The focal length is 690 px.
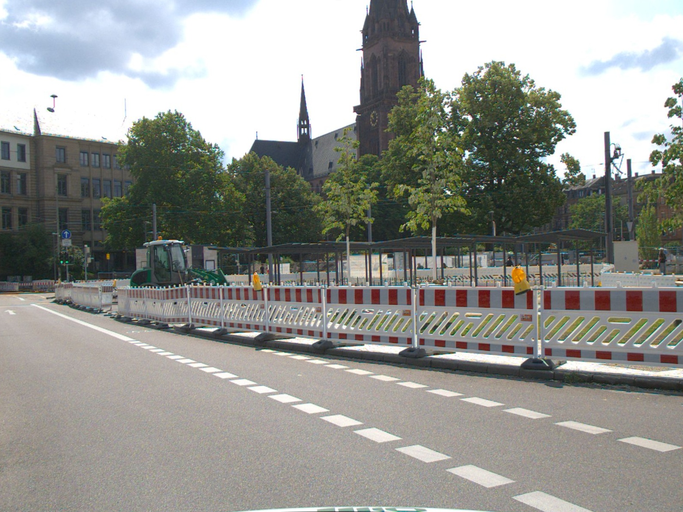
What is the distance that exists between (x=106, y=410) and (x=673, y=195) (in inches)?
568

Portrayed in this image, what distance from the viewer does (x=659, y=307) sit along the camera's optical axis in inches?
342

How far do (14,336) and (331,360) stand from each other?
411 inches

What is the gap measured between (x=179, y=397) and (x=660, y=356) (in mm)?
5913

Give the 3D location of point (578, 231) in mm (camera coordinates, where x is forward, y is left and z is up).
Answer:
(26188, -8967, 864)

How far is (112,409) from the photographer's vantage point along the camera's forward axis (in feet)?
24.5

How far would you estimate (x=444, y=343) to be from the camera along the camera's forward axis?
10.8 metres

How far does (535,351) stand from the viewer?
980 centimetres

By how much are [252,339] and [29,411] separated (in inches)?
286

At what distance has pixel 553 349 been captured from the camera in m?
9.49

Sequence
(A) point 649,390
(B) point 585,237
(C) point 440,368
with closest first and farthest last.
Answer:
(A) point 649,390 → (C) point 440,368 → (B) point 585,237

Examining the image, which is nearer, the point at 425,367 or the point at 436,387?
the point at 436,387

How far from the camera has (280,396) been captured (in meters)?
7.93

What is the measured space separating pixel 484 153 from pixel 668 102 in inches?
2052

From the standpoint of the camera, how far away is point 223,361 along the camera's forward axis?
11322 mm

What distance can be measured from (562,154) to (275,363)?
6375cm

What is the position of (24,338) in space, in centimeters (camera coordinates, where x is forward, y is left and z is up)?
(1720, 793, -199)

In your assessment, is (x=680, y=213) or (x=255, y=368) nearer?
(x=255, y=368)

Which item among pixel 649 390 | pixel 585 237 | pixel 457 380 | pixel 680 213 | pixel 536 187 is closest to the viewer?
pixel 649 390

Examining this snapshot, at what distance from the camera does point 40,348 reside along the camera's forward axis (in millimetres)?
14474

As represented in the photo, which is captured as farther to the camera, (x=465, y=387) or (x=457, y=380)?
(x=457, y=380)

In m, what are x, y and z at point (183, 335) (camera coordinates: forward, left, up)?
(16.89, 3.87, -1.85)

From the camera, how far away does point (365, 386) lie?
8497 mm
